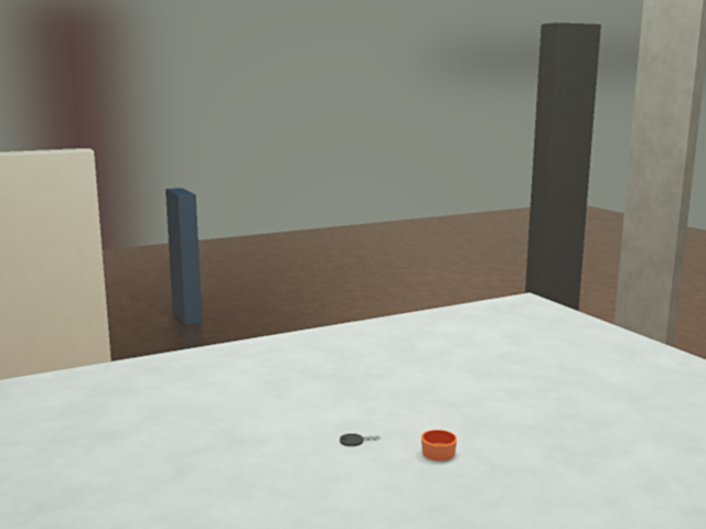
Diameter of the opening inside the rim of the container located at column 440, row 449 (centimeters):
3.5
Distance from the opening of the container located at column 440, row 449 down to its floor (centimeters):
1.5
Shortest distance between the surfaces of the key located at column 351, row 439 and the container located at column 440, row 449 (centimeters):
5.0
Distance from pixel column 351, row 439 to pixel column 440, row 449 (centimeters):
10.5
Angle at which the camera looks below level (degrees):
14
